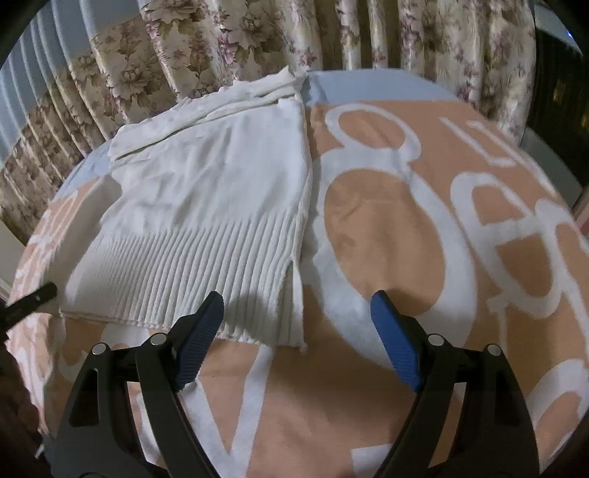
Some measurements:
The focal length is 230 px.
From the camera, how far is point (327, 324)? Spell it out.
One hundred sixteen millimetres.
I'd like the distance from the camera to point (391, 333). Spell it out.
Eighty-four millimetres.
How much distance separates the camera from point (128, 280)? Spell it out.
One hundred fifty-two millimetres.
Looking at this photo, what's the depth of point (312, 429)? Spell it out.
Eighty-two millimetres.
